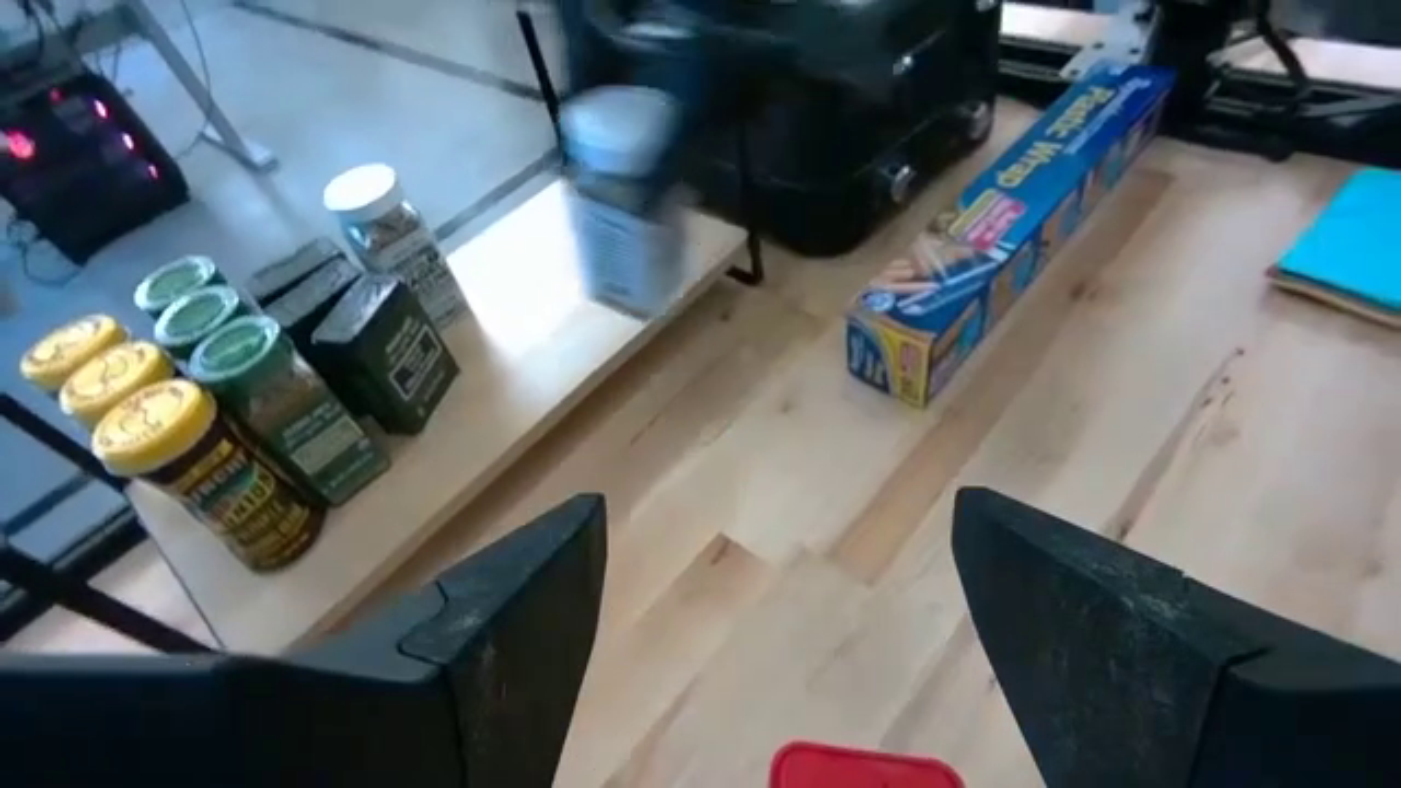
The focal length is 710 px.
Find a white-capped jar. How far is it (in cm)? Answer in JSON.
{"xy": [390, 239], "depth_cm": 44.1}
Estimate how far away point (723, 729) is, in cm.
33.5
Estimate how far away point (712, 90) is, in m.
0.271
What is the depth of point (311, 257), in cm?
43.5
